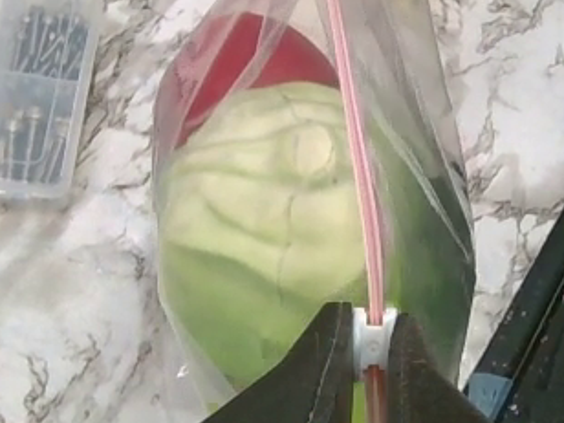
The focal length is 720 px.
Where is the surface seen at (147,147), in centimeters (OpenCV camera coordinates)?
(-8.1, -3.9, 46.1)

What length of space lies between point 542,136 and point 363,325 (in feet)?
1.397

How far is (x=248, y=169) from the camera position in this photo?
0.204m

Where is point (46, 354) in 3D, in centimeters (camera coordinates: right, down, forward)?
(-12.5, 7.8, 40.8)

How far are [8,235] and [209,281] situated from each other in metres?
0.262

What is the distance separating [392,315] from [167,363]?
0.978 ft

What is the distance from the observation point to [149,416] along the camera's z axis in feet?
1.325

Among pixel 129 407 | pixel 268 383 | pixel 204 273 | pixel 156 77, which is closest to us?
pixel 268 383

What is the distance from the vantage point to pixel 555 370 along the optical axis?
0.449m

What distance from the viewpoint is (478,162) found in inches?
19.48

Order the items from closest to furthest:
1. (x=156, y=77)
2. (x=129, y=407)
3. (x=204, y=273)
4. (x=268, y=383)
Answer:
(x=268, y=383)
(x=204, y=273)
(x=129, y=407)
(x=156, y=77)

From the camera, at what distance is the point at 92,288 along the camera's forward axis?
0.425 metres

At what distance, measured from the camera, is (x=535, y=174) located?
499mm

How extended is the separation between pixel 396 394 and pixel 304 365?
17 millimetres

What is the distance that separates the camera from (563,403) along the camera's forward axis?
1.449ft

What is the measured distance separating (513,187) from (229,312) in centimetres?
34.6

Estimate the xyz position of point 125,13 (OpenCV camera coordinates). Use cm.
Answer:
(-9.9, -12.8, 49.2)

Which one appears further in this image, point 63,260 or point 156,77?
point 156,77

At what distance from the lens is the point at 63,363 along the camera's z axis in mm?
408

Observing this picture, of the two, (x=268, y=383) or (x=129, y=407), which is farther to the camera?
(x=129, y=407)

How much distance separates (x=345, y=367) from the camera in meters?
0.108

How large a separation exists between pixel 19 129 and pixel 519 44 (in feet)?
1.165

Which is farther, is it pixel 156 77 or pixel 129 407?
pixel 156 77
